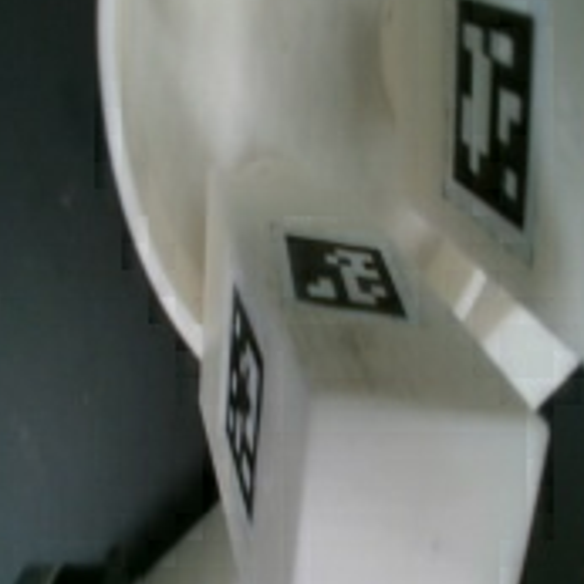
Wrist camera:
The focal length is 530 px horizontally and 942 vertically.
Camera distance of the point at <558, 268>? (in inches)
3
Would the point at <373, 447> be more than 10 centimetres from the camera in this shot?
no
